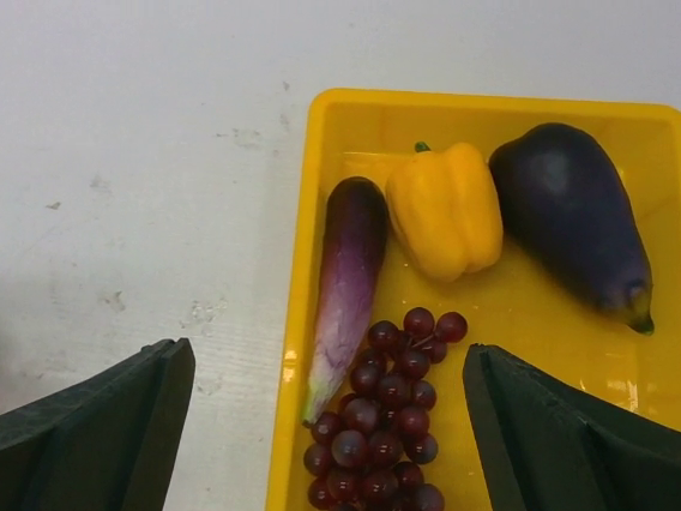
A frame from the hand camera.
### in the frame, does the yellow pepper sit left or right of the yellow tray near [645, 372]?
left

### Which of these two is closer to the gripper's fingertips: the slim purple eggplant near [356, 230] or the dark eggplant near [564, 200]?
slim purple eggplant

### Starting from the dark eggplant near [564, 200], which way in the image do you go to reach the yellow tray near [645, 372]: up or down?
down

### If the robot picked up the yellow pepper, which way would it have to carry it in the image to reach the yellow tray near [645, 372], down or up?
down

